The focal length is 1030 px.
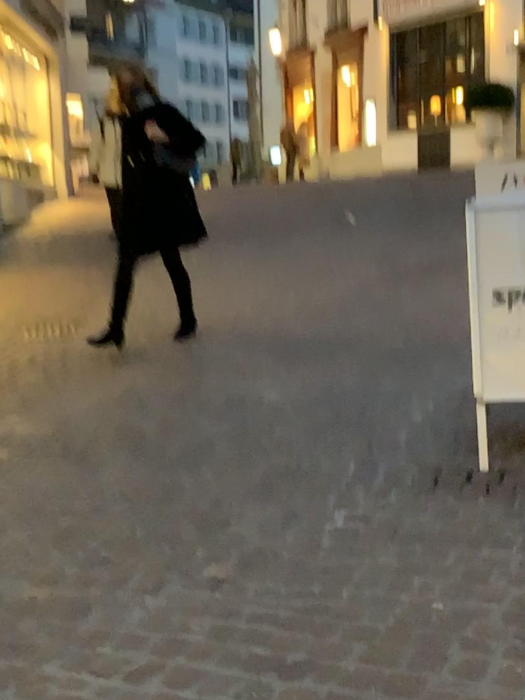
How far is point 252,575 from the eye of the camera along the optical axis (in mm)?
2973

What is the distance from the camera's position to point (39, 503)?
147 inches

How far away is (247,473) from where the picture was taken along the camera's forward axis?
3803 mm

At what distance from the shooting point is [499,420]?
12.7ft

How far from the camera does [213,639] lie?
262 cm

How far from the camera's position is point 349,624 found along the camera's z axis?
262 cm

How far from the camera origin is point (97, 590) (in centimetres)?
298

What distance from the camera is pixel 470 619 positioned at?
2.57 metres

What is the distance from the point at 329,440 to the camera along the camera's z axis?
4.09 m
